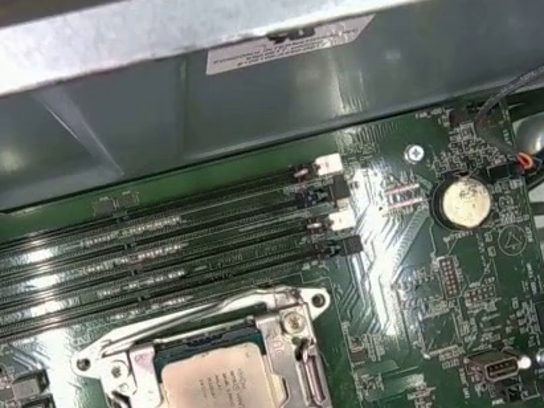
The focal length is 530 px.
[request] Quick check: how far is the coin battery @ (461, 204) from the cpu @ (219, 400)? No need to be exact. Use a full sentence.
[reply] In the real scene, the coin battery @ (461, 204) and the cpu @ (219, 400) are separated by 0.12 m, point to point.
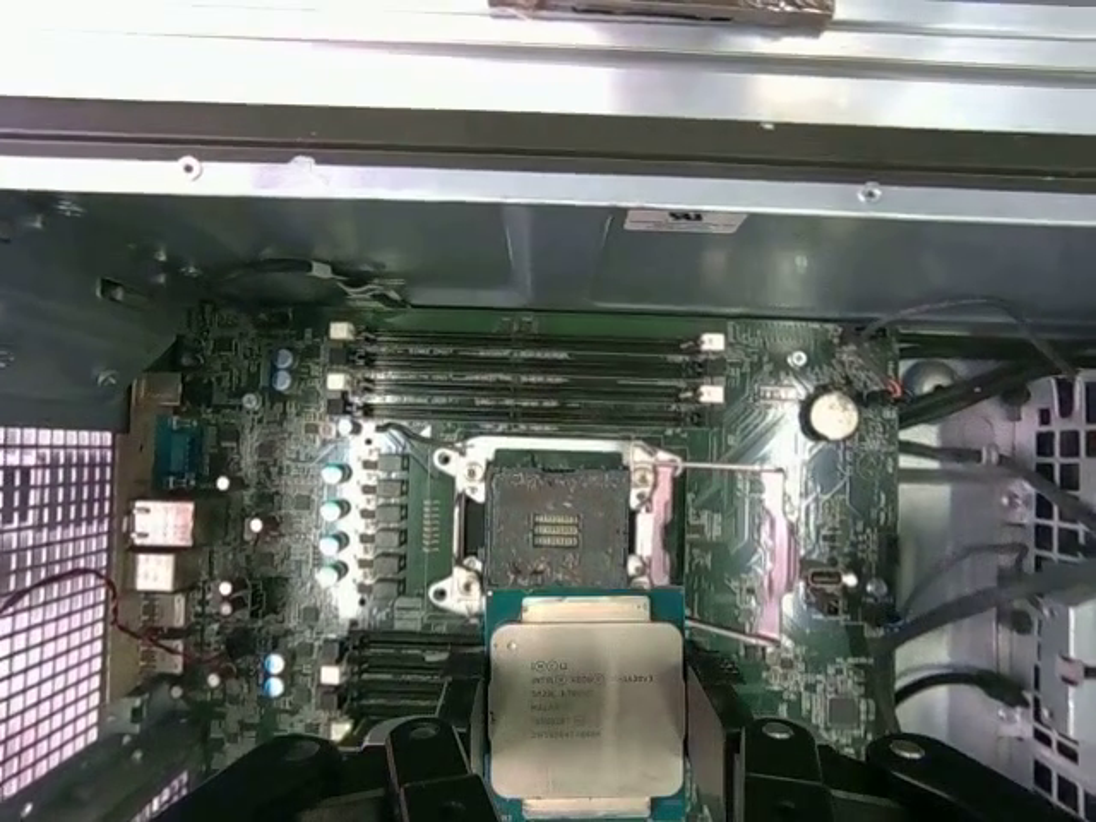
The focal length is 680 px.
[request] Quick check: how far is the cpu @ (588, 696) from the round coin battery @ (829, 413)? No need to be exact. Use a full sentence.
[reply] In the real scene, the cpu @ (588, 696) and the round coin battery @ (829, 413) are separated by 0.18 m, point to point.
